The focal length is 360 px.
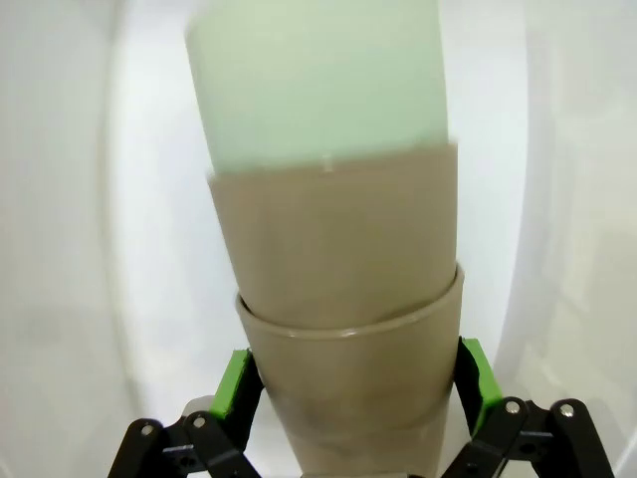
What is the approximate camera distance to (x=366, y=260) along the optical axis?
0.301ft

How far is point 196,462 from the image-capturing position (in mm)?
91

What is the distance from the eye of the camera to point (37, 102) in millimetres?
149

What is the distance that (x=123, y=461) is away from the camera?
74mm

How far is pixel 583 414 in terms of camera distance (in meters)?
0.08

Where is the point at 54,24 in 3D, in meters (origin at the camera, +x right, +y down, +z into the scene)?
(-0.173, -0.148, 0.145)

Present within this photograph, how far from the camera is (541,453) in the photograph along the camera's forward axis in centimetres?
8.3

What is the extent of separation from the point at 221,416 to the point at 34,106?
0.20 metres

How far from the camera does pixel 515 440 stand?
8.2 cm

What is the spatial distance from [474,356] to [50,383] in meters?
0.28

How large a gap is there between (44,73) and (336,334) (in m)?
0.22

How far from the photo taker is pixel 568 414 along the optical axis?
0.08 meters

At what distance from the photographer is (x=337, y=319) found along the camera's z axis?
98mm

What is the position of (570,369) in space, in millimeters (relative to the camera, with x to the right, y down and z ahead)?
(191, 87, 226)

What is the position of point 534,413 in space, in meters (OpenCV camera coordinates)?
(0.062, 0.046, 0.087)
